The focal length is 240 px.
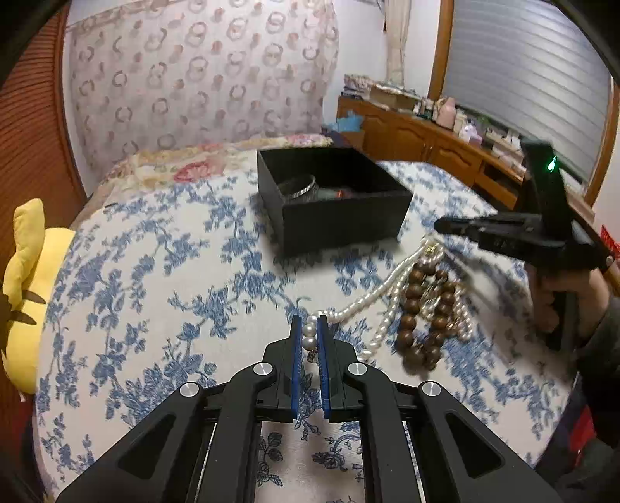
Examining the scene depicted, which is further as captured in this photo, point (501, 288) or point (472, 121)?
point (472, 121)

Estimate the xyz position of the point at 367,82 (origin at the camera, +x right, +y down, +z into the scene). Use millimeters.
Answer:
(501, -1575, 1594)

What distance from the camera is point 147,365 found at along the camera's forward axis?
0.13 metres

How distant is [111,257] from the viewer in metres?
0.19

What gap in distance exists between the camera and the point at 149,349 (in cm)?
13.6

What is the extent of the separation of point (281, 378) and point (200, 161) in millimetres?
1232

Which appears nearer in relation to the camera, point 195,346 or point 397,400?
point 397,400

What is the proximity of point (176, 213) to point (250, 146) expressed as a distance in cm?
112.1

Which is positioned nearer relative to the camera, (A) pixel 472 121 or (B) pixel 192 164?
(B) pixel 192 164

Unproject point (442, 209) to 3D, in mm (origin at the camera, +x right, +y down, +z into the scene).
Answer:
(199, -81, 313)

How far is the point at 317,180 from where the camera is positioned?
29.7 cm

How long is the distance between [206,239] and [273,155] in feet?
0.41

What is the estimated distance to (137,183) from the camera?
82.2cm

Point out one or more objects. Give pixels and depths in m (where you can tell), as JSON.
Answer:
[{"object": "yellow plush toy", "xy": [23, 279]}, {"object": "silver bangle", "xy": [300, 186]}, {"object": "brown wooden bead bracelet", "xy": [422, 313]}, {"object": "white pearl necklace", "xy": [372, 298]}, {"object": "open black box", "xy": [341, 217], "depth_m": 0.198}, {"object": "blue-flowered bedspread", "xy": [155, 271], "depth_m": 0.186}]

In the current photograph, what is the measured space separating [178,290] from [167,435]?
0.481ft

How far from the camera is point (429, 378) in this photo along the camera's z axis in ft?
0.46

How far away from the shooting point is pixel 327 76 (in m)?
1.67

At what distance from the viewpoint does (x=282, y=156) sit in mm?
262
